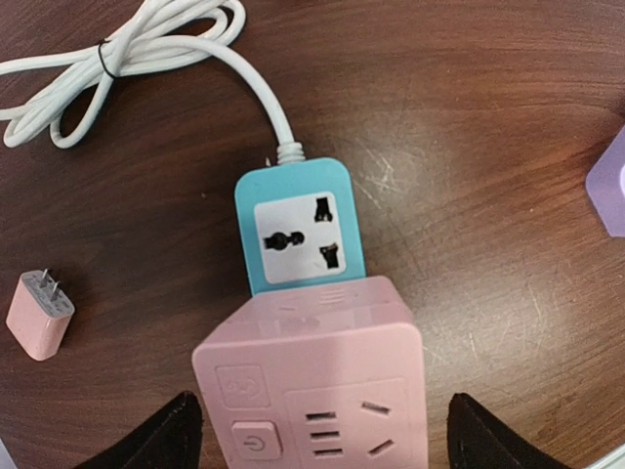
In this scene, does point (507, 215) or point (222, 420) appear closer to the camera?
point (222, 420)

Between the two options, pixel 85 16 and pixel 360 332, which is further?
pixel 85 16

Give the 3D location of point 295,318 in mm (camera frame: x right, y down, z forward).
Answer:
(-7, 21, 91)

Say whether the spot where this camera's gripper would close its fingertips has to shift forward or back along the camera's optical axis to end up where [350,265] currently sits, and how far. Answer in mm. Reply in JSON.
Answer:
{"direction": "forward", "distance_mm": 41}

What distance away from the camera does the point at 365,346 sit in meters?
0.07

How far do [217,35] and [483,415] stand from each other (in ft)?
0.68

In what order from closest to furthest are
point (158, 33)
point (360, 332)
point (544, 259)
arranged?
point (360, 332), point (158, 33), point (544, 259)

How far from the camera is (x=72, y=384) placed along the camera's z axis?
178mm

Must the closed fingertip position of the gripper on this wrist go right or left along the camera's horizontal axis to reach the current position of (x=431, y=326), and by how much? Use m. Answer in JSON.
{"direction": "right", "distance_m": 0.058}

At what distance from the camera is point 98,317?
17.3 centimetres

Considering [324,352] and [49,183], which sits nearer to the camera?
[324,352]

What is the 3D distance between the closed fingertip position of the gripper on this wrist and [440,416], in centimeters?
11.5

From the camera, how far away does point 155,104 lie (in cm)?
16.3

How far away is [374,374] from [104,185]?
0.18m

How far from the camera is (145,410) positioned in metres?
0.18

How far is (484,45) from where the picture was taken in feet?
0.50

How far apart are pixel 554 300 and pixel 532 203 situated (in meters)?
0.06

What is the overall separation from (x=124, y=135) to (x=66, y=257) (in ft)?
0.29

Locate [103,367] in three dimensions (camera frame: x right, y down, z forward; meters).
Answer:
(-0.145, 0.082, 0.176)

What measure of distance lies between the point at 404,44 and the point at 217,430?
0.20 metres

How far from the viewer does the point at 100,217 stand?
0.17 metres

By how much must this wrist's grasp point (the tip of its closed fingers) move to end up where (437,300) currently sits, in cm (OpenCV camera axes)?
(6.0, -2.3, 7.2)

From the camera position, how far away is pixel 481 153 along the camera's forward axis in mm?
159

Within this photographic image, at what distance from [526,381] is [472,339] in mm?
55

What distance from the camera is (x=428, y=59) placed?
15.6cm

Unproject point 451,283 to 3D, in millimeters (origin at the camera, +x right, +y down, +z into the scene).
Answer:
(69, 21, 164)

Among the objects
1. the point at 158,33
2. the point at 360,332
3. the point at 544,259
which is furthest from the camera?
the point at 544,259
